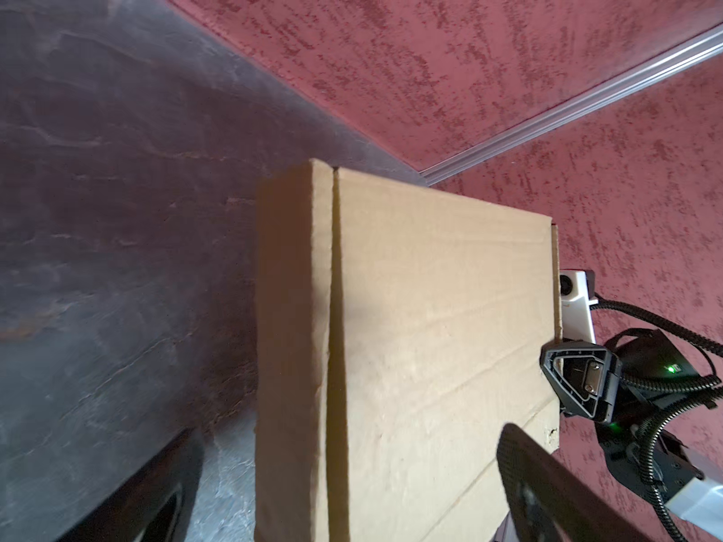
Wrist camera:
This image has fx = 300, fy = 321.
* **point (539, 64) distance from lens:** 0.522 m
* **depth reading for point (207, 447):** 0.205 m
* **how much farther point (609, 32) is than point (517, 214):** 0.260 m
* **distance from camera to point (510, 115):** 0.672 m
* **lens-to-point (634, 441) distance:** 0.341 m
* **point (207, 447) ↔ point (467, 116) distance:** 0.663 m
